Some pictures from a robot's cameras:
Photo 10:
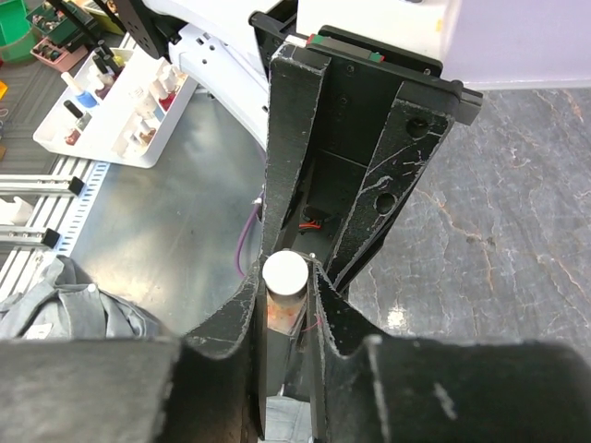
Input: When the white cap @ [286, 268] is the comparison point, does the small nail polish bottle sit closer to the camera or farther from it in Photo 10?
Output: farther
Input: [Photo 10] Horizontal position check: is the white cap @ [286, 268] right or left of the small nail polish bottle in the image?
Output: right
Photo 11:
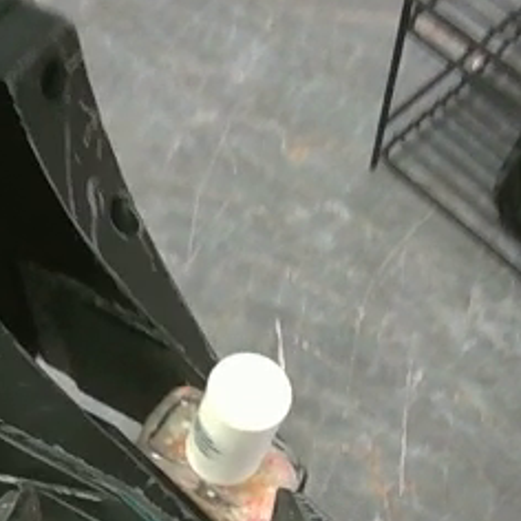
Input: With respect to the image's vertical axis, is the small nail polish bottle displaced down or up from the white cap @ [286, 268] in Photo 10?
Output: up
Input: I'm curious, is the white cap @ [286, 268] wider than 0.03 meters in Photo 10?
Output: No
